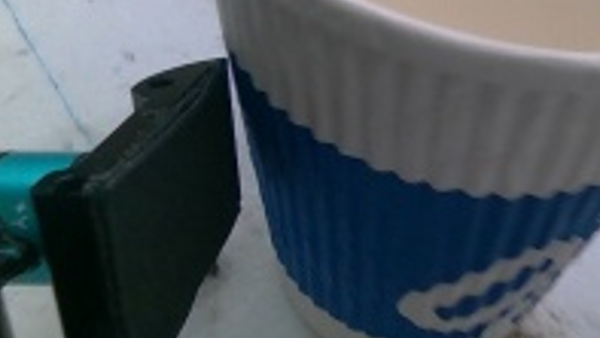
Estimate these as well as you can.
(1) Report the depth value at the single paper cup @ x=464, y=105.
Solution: 0.065 metres
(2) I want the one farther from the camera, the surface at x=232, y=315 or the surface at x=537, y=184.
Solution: the surface at x=232, y=315
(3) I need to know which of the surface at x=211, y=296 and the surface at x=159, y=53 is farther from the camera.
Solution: the surface at x=159, y=53
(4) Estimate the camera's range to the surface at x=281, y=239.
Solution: 0.104 metres
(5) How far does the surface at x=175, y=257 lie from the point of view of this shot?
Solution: 0.085 metres
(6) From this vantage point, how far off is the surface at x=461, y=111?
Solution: 0.066 metres
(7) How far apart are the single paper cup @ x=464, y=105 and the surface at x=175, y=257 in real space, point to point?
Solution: 0.040 metres
